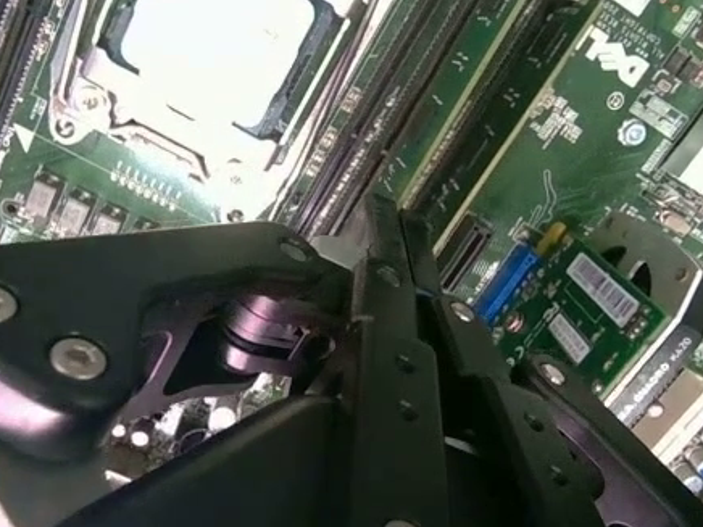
Query: Can you tell me which is farther away, the spot at pixel (210, 263) or the processor located at (232, 23)?
Result: processor located at (232, 23)
Query: What is the depth value of the spot at pixel (153, 179)? Measure in cm. Just the number.
Result: 19.5
Query: Can you tell how far the spot at pixel (355, 352) is from the camera? Measure in cm. Just the number.
Result: 9.7
Query: Estimate how far from the lens the spot at pixel (376, 365) is. Measure in cm. Just the number.
Result: 9.3
Query: Depth estimate for the spot at pixel (470, 356), please. Measure in cm. Just the number.
Result: 11.4
